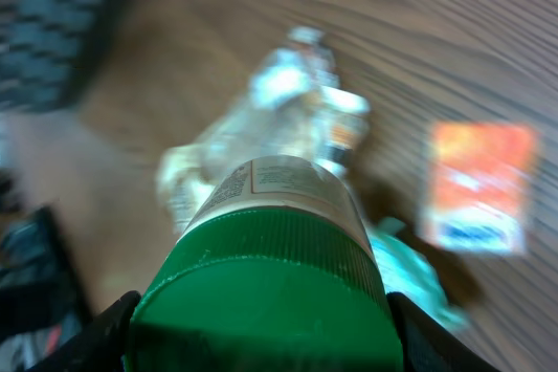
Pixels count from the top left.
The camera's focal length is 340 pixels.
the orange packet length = 0.07 meters
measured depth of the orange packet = 0.19 meters
